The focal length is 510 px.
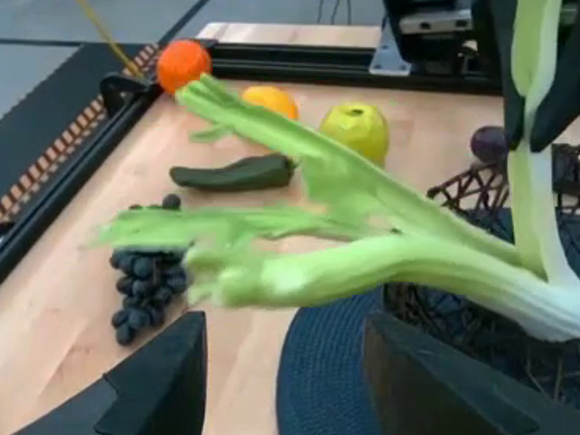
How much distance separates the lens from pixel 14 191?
1925 mm

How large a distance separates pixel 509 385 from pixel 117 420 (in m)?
0.052

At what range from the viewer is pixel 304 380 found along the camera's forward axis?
37.0 cm

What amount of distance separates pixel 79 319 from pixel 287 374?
194mm

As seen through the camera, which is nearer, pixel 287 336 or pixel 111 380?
pixel 111 380

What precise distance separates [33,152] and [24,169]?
11.7cm

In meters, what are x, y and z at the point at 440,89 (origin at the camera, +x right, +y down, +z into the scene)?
(0.180, -0.155, 0.647)

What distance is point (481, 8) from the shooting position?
0.265m

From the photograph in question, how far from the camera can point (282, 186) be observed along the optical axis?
1.787 feet

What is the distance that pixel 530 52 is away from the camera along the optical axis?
0.232 m

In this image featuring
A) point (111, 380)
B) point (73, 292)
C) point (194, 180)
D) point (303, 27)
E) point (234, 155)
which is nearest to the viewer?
point (111, 380)

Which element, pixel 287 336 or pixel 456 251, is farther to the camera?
pixel 287 336

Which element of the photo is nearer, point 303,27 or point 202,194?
point 202,194

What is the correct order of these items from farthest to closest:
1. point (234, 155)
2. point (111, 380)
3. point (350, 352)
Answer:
point (234, 155) → point (350, 352) → point (111, 380)

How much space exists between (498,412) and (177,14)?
3363 mm

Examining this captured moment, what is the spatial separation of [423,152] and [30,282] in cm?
42.5

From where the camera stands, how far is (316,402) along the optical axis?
14.09 inches

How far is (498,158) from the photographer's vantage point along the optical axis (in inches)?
20.73

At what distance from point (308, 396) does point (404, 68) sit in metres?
0.450

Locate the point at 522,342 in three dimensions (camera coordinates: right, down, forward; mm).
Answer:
(165, 90, 375)

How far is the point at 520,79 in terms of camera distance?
9.29 inches

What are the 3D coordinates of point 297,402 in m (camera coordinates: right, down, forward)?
(0.004, 0.132, 0.358)

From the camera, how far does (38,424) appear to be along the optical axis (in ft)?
0.189
